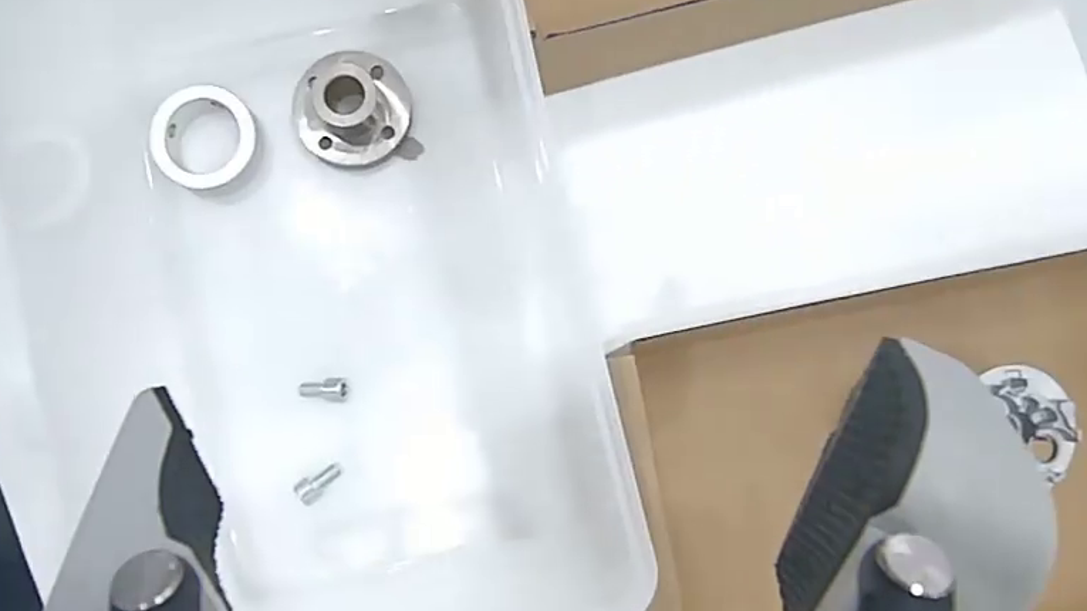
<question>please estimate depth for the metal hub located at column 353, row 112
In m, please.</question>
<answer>0.326m</answer>
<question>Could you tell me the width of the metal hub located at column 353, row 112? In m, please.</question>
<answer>0.056m</answer>
